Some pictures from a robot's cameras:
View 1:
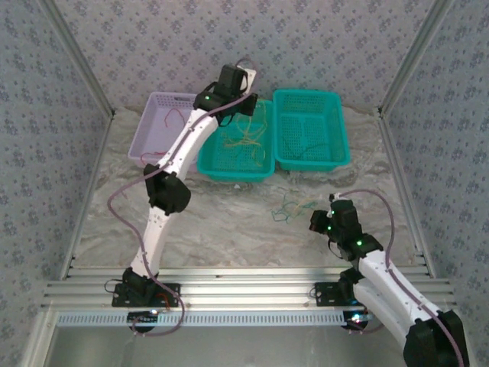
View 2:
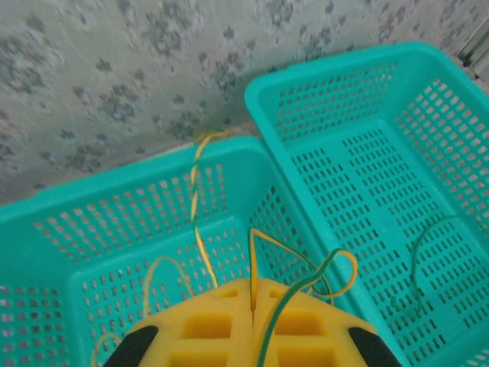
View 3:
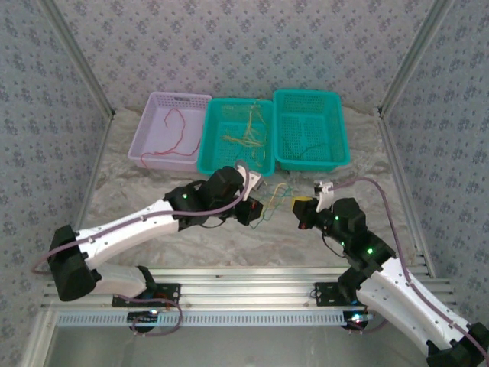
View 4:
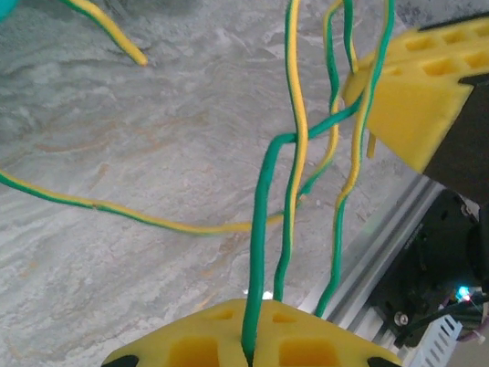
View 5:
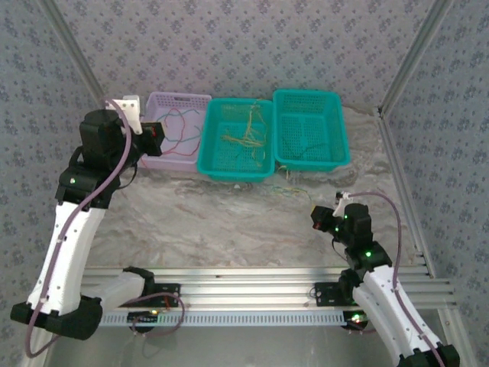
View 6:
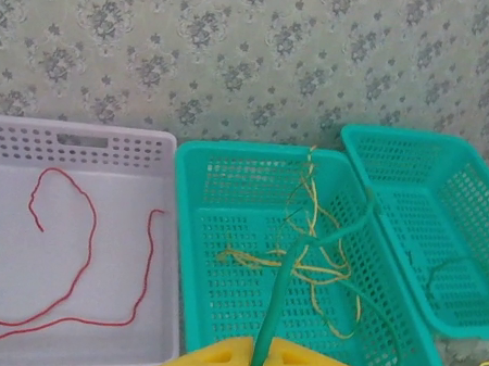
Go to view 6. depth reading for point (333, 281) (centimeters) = 59.3
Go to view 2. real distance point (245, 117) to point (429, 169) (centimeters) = 25.2
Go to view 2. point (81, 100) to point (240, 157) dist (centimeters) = 15.3
